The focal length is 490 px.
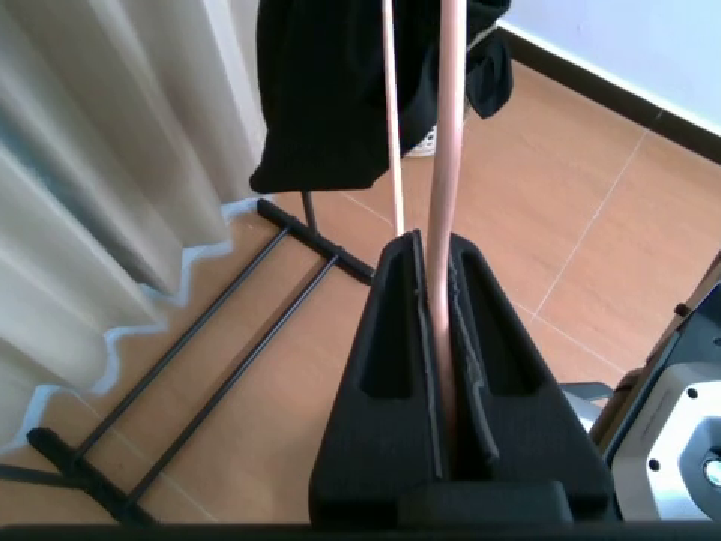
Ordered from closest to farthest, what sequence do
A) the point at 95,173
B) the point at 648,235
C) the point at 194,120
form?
the point at 95,173 → the point at 194,120 → the point at 648,235

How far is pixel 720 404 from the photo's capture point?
322 mm

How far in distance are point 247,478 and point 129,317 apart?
0.482 m

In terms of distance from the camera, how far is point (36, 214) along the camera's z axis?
86.8cm

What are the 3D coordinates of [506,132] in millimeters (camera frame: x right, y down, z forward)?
(474, -444, 1559)

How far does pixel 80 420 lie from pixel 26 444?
0.116 metres

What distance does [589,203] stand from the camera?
143.0cm

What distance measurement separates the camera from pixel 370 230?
1392 mm

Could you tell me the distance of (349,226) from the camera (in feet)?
4.601

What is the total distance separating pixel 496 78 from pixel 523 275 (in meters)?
0.532

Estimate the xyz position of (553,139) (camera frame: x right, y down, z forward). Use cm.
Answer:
(62.5, -42.5, 154.8)

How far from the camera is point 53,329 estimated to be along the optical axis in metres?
1.053

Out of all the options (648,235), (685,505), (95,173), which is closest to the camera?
(685,505)

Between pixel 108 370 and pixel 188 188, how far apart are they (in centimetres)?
49.3

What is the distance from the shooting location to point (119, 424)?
1173 millimetres

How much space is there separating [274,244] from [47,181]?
23.28 inches

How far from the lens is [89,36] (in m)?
0.774

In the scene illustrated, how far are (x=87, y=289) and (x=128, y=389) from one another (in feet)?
0.912

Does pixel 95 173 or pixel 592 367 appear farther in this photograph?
pixel 592 367

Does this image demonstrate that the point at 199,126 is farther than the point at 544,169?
No

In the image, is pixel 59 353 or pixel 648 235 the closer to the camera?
pixel 59 353

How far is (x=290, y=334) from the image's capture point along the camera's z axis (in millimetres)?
1258

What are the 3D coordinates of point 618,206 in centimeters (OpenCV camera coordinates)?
(77.4, -19.2, 142.3)
